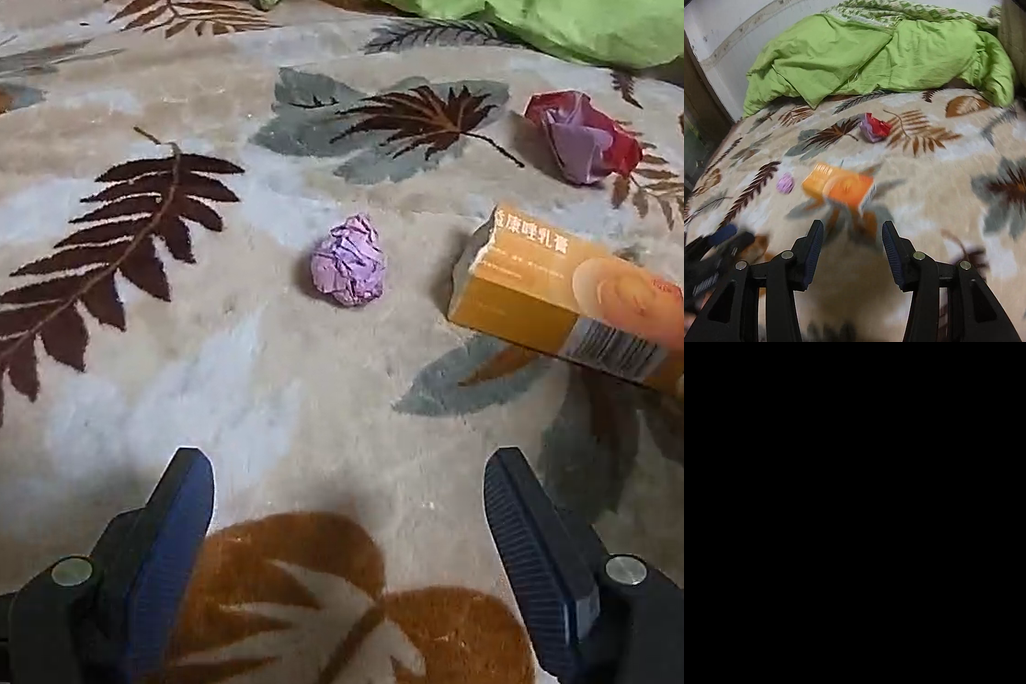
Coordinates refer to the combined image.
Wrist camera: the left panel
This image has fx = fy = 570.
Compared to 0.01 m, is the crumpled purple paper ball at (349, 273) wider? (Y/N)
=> Y
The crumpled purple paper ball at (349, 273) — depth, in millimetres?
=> ~202 mm
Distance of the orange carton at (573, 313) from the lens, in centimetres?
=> ~20.5 cm
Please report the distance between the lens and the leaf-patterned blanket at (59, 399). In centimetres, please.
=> ~15.9 cm
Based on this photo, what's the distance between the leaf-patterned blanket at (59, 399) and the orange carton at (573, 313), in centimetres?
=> ~18.4 cm
